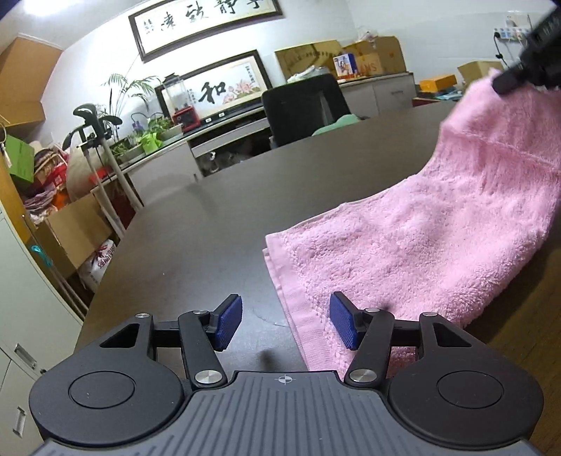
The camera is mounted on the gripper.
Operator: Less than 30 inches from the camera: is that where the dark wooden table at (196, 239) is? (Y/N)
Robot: Y.
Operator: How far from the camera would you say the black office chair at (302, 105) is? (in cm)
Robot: About 127.8 centimetres.
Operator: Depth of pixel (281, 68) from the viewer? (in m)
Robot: About 1.782 metres.
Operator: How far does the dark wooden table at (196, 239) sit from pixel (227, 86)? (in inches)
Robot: About 73.3 inches.
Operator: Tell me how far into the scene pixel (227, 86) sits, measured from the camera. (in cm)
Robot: About 173.6 centimetres.
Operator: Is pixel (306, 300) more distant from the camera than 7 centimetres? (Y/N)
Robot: Y.
